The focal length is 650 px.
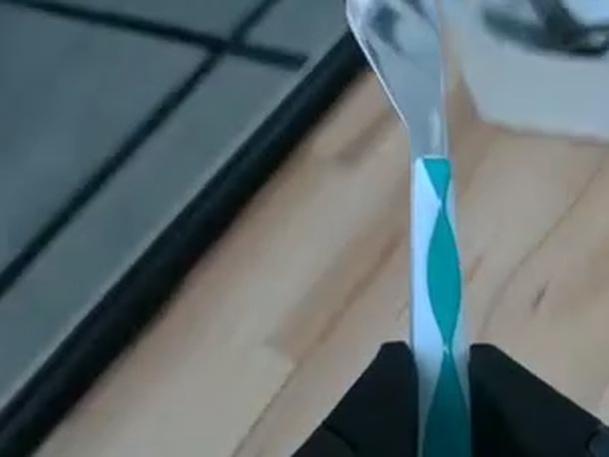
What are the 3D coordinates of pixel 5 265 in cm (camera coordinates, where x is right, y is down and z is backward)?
(-78.3, 10.1, -181.4)

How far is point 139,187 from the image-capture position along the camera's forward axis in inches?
71.60

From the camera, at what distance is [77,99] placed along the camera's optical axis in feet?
7.241

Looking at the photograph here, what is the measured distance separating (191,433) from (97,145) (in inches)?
71.61

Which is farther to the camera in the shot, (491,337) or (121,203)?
(121,203)

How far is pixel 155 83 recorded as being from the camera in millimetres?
2113

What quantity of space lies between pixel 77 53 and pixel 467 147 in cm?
228.9

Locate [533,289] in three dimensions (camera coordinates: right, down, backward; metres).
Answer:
(0.107, 0.028, -0.290)

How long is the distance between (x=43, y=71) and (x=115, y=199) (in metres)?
0.833

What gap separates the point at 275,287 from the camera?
1.137 feet

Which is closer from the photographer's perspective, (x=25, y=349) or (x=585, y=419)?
(x=585, y=419)

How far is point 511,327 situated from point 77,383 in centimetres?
22.1

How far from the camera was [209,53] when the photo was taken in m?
2.115

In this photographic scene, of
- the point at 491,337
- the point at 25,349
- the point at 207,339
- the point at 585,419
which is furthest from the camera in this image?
the point at 25,349

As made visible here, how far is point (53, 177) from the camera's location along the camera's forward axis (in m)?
1.985

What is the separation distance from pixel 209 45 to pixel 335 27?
43.1 centimetres

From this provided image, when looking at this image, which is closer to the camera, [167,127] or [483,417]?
[483,417]

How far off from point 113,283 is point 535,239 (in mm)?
225

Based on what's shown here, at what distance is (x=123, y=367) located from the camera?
349mm

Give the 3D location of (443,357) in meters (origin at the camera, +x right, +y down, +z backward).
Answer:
(0.022, 0.020, -0.098)

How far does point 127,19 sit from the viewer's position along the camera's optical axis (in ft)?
7.990

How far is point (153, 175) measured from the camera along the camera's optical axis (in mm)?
1829

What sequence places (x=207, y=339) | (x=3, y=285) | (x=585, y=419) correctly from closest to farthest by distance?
(x=585, y=419) → (x=207, y=339) → (x=3, y=285)
